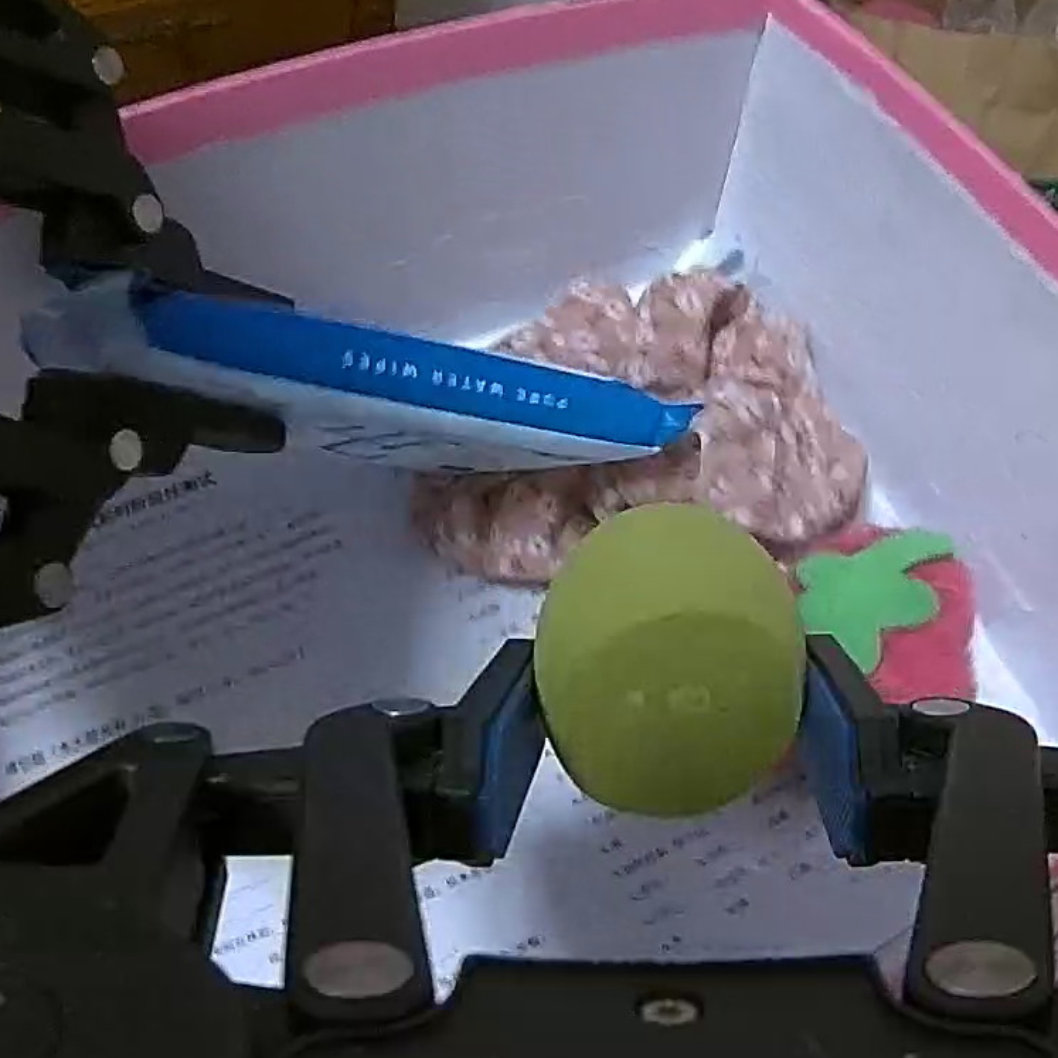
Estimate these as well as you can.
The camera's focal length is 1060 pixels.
### The red felt strawberry at (908, 605) stays where it is. Does the pack need to be moved left or right to reach it? Answer in JSON.
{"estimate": "right"}

### Assess: is the green foam ball narrow enough for a finger spread of 7.1 cm? Answer in JSON.
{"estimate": true}

### In the picture, does the path from the green foam ball to the pink floral scrunchie go down or up? Answer in JSON.
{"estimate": "up"}

### When the pack is moved to the pink floral scrunchie, does it go right or left in the photo? Answer in JSON.
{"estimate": "right"}

